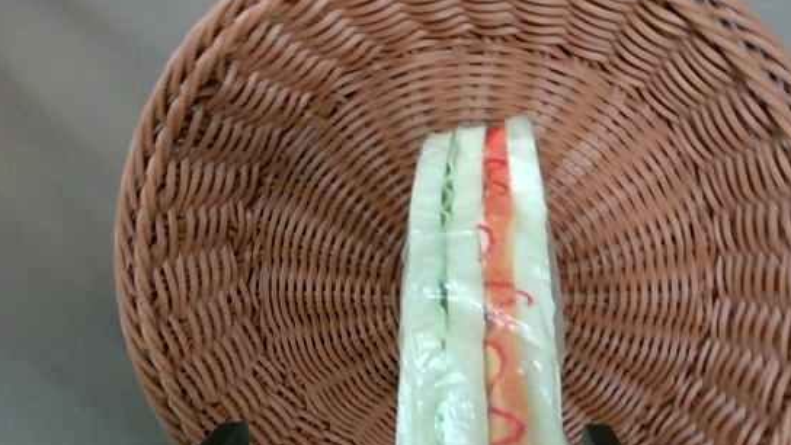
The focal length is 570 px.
If I wanted my jaws lined up with the sandwich located at (480, 333), how far would I slide sideways in cm?
Answer: Lining my fingers up with the sandwich located at (480, 333) takes a sideways move of 2 cm right.
Distance of the sandwich located at (480, 333) from the lens in cm?
Answer: The range from the camera to the sandwich located at (480, 333) is 18 cm.
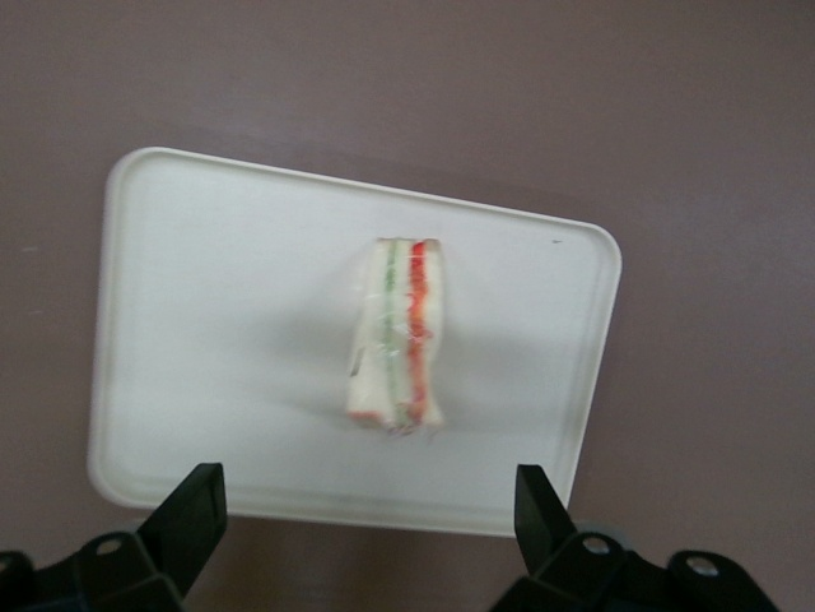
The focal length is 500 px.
If I wanted my jaws lined up with the tray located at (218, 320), how far would I slide sideways in cm?
Answer: Lining my fingers up with the tray takes a sideways move of 13 cm left.
Distance of the sandwich from the lens in cm?
Answer: The range from the camera to the sandwich is 36 cm.
